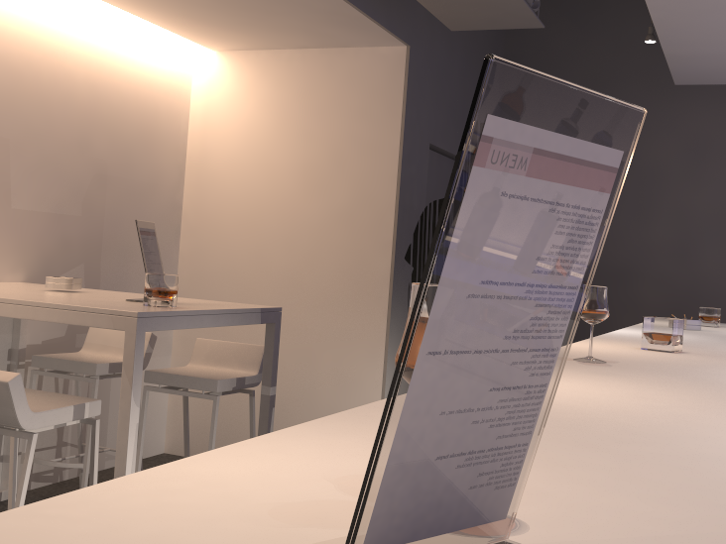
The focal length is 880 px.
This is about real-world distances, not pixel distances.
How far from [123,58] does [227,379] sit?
2178mm

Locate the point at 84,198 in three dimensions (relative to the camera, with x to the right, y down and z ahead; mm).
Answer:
(-1531, -405, 4915)

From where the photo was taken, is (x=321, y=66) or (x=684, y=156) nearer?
(x=321, y=66)

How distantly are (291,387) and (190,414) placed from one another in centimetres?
75

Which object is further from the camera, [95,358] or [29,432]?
[95,358]

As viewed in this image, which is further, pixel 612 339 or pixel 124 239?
pixel 124 239

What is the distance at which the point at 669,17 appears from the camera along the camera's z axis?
13.6ft

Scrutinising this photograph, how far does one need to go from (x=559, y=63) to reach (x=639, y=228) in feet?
4.67

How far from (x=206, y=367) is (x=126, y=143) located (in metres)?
1.60

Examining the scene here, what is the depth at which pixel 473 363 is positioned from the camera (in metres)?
0.57

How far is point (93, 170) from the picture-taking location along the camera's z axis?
16.3ft

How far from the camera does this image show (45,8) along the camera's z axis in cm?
455

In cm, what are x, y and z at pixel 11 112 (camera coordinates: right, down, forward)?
(-173, -79, 440)

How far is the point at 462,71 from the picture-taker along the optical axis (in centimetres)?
602

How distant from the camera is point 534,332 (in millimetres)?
601

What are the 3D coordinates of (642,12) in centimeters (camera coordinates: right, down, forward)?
(210, -196, 650)

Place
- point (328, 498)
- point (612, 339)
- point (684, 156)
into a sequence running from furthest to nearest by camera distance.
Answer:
point (684, 156) > point (612, 339) > point (328, 498)

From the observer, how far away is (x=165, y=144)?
18.1 ft

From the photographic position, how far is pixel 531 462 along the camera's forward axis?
656 mm

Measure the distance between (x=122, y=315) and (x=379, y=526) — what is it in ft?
8.66

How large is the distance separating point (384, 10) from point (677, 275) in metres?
3.09

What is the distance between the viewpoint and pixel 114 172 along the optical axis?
16.8 ft

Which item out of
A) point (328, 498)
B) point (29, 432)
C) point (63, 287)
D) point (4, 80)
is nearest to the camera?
point (328, 498)
